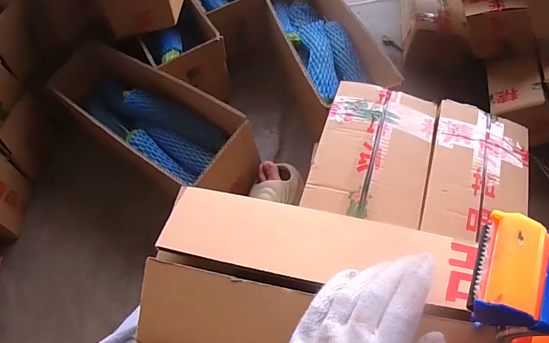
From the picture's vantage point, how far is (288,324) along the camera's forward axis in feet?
0.92

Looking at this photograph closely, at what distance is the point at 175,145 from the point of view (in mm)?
750

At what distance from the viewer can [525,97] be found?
0.69 metres

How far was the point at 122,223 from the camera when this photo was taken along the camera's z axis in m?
0.81

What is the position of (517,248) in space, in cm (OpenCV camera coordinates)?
(13.1, 3.9, 17.7)

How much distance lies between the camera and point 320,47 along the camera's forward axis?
82.8 centimetres

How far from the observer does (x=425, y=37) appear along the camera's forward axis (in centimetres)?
88.8

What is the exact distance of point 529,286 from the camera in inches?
6.67

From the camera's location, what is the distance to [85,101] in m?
0.85

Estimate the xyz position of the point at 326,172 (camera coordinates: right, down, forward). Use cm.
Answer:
(7.0, 0.1, 51.6)

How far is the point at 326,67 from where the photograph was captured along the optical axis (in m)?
0.80
